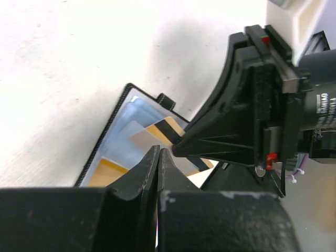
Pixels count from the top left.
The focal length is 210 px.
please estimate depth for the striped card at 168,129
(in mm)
About 196 millimetres.

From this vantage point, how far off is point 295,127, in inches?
About 5.3 inches.

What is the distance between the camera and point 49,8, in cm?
About 19.9 centimetres.

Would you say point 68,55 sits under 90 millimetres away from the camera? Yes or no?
No.

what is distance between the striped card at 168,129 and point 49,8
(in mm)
About 165 millimetres.

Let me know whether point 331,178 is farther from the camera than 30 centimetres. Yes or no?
Yes.

